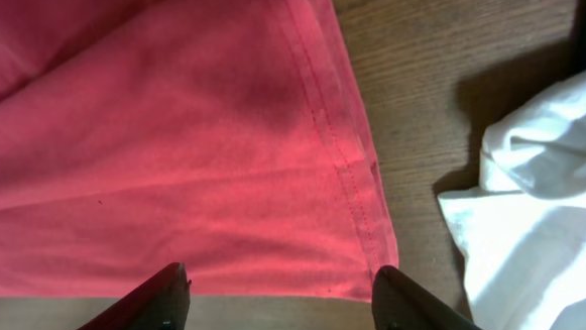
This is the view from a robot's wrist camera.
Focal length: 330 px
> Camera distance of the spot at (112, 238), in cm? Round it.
Close to 22 cm.
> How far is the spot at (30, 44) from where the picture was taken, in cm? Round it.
Maybe 17 cm.
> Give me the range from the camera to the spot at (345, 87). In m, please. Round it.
Maybe 0.14 m.
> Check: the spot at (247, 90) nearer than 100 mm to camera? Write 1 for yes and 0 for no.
0
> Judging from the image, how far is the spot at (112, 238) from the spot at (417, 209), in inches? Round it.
It's about 8 in.
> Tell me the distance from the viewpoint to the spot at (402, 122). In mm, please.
About 147 mm.
